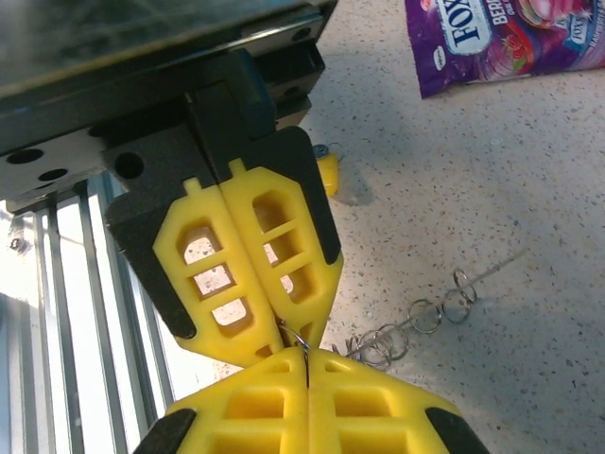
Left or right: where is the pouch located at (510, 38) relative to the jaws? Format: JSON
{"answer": "right"}
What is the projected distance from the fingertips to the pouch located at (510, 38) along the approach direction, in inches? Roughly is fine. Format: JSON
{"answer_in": 11}
